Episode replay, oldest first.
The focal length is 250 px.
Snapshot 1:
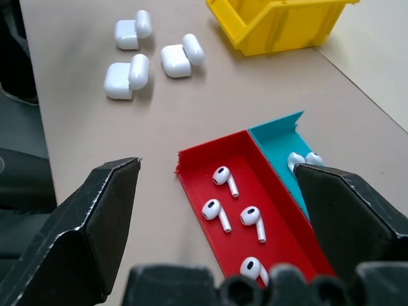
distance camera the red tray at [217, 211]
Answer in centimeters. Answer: 20.3
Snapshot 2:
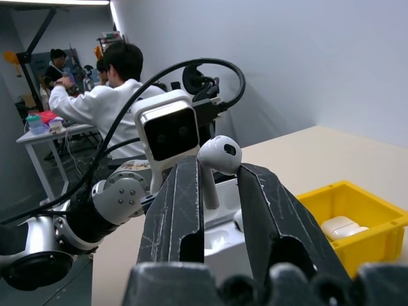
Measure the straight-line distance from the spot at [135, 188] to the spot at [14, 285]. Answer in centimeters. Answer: 17.3
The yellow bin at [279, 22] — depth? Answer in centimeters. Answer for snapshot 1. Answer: 30.8
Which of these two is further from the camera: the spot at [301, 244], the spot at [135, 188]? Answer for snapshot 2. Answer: spot at [135, 188]
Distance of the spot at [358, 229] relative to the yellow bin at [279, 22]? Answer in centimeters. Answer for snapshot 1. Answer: 30.6
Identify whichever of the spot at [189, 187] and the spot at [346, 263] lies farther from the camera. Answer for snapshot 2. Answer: spot at [346, 263]
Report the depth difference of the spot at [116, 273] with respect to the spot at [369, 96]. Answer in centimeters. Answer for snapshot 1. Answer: -24.8
